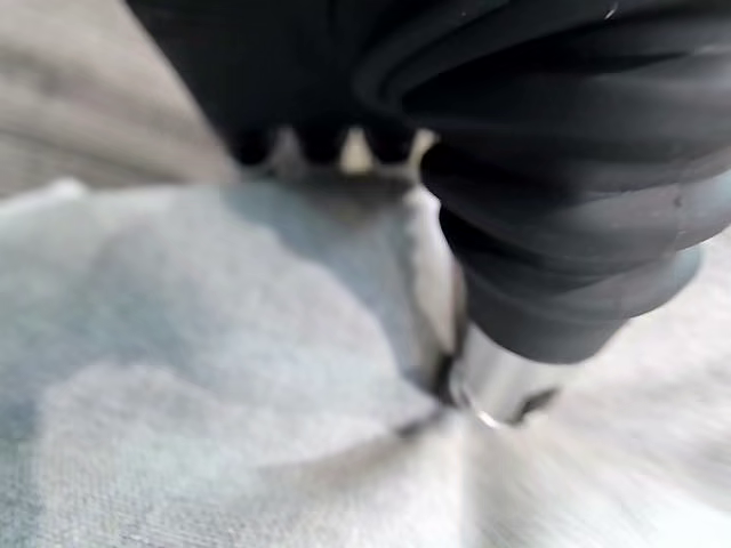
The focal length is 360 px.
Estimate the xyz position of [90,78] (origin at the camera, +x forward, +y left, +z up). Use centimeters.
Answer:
(38.5, 30.5, 23.4)

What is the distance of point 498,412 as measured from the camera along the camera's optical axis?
12.0 centimetres

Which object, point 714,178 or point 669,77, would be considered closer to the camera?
point 669,77

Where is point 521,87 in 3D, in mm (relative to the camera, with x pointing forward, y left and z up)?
(59, -24, 34)

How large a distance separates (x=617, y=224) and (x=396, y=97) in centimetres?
4.9

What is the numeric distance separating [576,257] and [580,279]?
11mm

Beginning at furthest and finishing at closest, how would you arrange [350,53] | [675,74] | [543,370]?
[543,370] → [350,53] → [675,74]

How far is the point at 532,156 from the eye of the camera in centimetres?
6.5

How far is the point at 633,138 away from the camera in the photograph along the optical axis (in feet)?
0.181

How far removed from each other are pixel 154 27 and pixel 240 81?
0.024m

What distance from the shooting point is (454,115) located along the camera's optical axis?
68 millimetres

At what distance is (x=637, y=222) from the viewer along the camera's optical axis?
0.216 feet

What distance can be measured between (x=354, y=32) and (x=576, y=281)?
0.068 m

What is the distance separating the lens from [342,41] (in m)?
0.072

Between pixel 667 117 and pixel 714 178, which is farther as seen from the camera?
pixel 714 178

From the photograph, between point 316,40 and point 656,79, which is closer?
point 656,79

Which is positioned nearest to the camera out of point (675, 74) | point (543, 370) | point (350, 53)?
point (675, 74)

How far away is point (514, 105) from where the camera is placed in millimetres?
61

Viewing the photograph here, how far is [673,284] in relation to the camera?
0.270ft

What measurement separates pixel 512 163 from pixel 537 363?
0.200 feet

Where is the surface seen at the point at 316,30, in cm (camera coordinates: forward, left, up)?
(8.9, 1.4, 6.5)

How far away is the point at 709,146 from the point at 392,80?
5.9 centimetres

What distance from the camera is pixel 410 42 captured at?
6.1 cm
